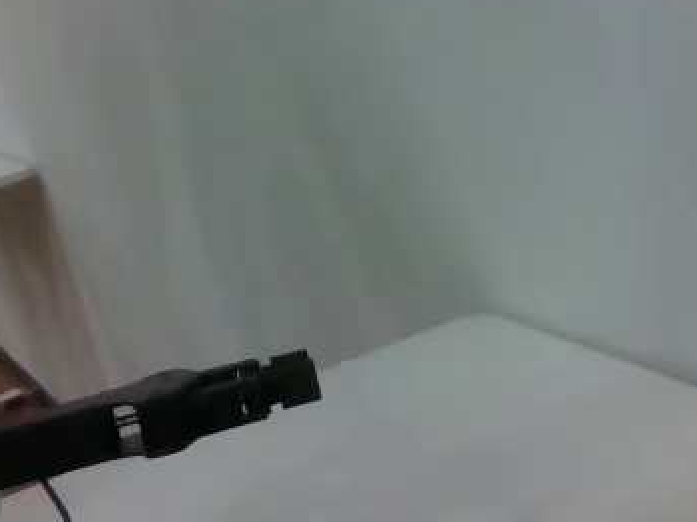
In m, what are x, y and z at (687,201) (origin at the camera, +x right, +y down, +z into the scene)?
(0.200, -0.035, 0.717)

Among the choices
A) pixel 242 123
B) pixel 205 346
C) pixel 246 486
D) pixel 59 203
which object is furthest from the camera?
pixel 59 203

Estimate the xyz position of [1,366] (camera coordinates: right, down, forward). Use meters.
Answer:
(-0.879, 0.266, 3.114)

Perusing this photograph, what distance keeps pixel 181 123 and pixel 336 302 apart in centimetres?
32.6

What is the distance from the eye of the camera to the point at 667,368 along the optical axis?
0.782 meters

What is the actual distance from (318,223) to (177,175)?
0.341 meters

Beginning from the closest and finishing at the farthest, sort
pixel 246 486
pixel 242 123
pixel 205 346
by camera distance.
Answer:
1. pixel 246 486
2. pixel 242 123
3. pixel 205 346

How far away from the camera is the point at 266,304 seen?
52.43 inches

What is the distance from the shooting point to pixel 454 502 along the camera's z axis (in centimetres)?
67.1

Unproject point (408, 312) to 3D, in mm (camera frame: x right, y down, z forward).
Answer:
(52, 44, 1054)

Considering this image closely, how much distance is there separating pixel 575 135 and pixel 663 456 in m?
0.217

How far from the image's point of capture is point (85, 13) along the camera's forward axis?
5.025ft

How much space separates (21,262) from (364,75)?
152.4 cm

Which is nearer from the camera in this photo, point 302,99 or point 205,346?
point 302,99

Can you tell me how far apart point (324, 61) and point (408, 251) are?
18.0 centimetres

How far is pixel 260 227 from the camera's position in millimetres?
1278

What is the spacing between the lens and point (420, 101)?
3.034 feet

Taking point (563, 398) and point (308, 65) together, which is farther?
point (308, 65)

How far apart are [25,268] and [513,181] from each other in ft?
5.409

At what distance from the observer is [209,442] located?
813 millimetres

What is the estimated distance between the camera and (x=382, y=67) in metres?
0.957

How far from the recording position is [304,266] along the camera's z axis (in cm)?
120.8

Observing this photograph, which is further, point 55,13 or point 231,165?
point 55,13
